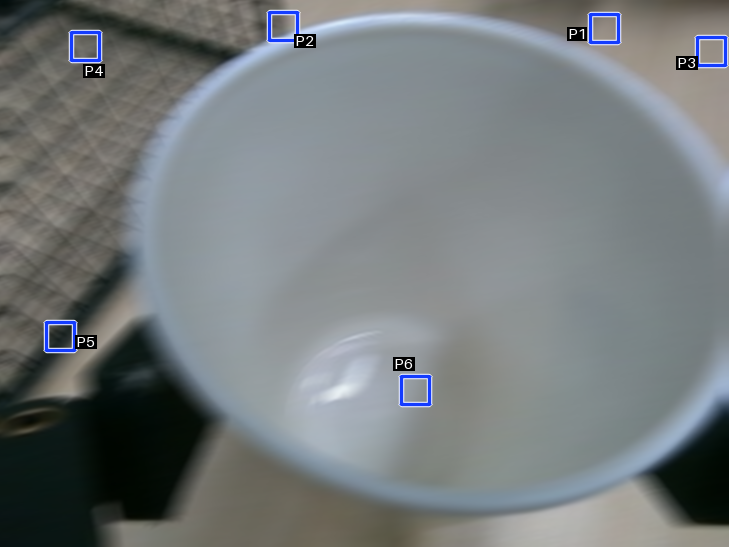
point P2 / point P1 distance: 20.3 cm.
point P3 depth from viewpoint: 30.4 cm.
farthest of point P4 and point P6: Point P4.
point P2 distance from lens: 30.7 cm.
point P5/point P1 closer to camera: Point P5.
